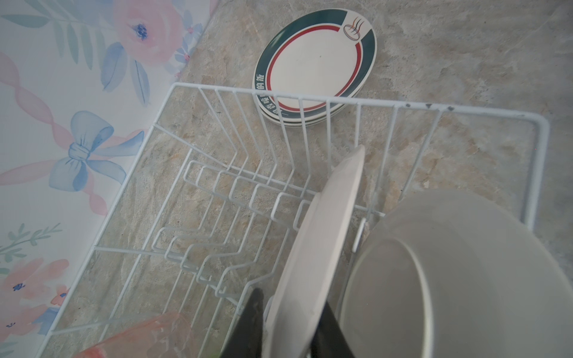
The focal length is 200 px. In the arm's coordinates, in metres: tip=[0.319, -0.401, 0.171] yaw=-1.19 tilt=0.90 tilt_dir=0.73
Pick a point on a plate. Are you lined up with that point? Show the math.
Plate: at (317, 58)
Going straight down, the gripper lands at: (280, 299)
Error right in the image ≈ 0.007 m
Error up in the image ≈ 0.289 m
Image right, in the arm's axes = (cos(yaw), sin(yaw)) = (cos(-1.19), sin(-1.19)) = (0.372, -0.928)
Image up, in the arm's axes = (-sin(yaw), cos(yaw)) = (0.928, 0.372)
Move = error right × image right + error up × image up = 0.007 × (0.372, -0.928) + 0.289 × (0.928, 0.372) = (0.271, 0.101) m
Target = tip + move = (0.319, -0.401) + (0.271, 0.101) = (0.590, -0.300) m
Length of the move = √(0.271² + 0.101²) = 0.289 m
Lined up (within 0.02 m)? 0.289 ≥ 0.02, so no
